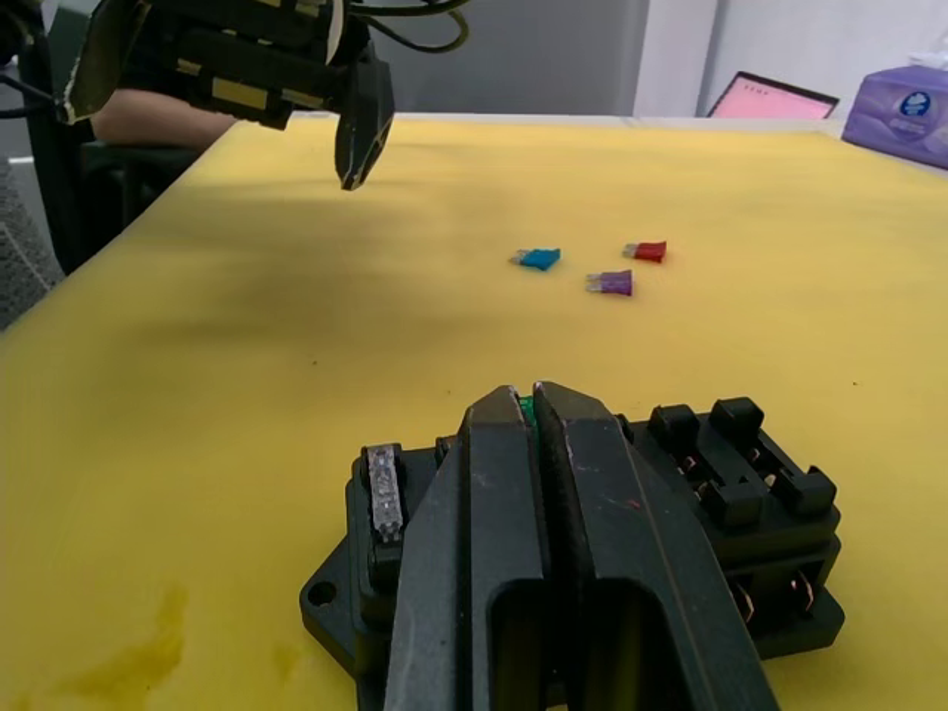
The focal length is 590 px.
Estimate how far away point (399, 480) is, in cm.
11.0
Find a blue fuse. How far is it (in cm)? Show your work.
Pixel: (541, 259)
Endpoints: (511, 259), (557, 259)
Span in the image = 557 - 511 = 46 px
Physical span: about 2.0 cm
Distance = focal length * physical span / span in the image = 590 * 2.0 / 46 = 25.7 cm
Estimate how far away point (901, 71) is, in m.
0.528
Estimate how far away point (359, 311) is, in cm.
21.5
